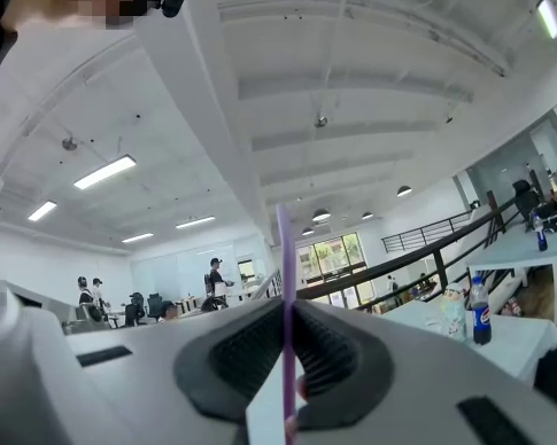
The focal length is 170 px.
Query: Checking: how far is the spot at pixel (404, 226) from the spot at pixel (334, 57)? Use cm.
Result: 633.4 centimeters
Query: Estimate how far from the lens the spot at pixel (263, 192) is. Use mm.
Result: 5154 millimeters
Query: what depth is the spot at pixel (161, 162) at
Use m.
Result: 2.991 meters
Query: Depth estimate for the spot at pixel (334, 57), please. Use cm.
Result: 168.6 centimeters
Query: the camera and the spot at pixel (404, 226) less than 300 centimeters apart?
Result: no
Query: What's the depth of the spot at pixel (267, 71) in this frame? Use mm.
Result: 1821 millimeters
